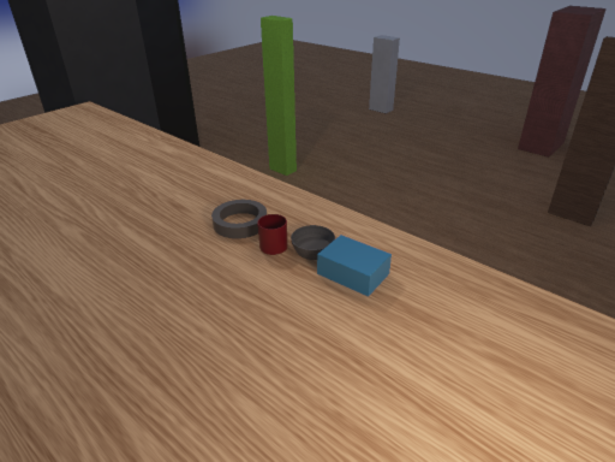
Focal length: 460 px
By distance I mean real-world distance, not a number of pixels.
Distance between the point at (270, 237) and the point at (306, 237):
81 mm
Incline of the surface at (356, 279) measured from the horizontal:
90°
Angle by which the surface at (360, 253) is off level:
0°
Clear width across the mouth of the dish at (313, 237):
76 mm
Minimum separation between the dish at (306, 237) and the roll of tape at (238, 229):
76 mm
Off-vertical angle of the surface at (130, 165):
90°
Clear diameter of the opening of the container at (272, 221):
48 mm
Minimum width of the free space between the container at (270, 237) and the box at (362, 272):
85 mm
